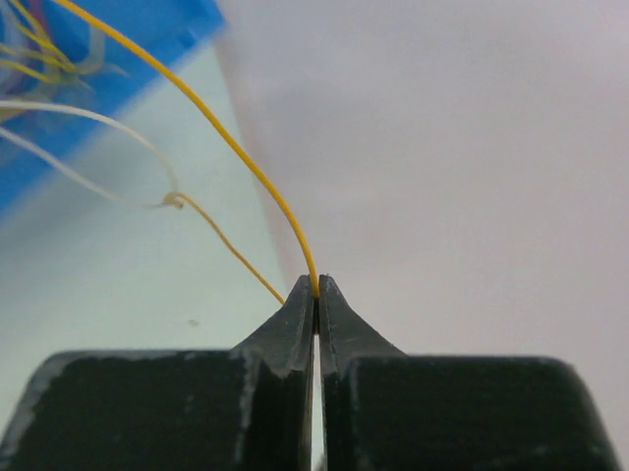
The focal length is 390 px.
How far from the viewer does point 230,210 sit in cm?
38.9

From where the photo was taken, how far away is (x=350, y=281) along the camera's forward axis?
435 mm

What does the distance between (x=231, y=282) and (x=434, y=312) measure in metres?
0.214

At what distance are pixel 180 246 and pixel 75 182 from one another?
99 millimetres

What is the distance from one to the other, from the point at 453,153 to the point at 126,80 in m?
0.250

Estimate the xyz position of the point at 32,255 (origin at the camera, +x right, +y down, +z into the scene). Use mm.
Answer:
(-180, 11, 239)

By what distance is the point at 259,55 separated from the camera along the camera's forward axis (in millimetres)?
362

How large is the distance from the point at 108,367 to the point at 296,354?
44mm

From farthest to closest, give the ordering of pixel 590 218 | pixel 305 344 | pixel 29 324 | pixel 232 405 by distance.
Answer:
pixel 590 218 → pixel 29 324 → pixel 305 344 → pixel 232 405

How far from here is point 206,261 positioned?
0.362 metres

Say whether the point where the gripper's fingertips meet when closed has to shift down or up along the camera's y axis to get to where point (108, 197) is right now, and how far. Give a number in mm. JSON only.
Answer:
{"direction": "up", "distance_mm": 46}

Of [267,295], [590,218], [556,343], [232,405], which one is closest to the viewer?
[232,405]

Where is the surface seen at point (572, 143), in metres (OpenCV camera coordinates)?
(0.188, -0.070, 0.281)

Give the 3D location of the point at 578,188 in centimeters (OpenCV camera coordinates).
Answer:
(20.0, -3.8, 29.3)

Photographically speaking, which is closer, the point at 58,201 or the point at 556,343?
the point at 58,201

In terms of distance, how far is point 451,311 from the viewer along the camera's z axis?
1.291 ft

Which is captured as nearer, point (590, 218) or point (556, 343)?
point (590, 218)

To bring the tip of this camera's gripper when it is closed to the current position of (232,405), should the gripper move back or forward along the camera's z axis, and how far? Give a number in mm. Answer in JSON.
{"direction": "back", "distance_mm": 118}

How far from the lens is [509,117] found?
0.958 ft

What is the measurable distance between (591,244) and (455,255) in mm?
107

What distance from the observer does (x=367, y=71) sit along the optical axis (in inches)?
12.77

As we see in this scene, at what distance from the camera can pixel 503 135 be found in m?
0.300

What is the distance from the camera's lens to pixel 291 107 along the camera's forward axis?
0.371 m

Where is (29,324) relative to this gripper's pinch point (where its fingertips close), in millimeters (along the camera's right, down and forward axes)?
(-180, 37, 89)

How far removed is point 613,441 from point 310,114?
0.437 meters

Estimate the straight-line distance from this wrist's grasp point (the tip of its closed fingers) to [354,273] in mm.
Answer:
282

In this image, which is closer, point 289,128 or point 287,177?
point 289,128
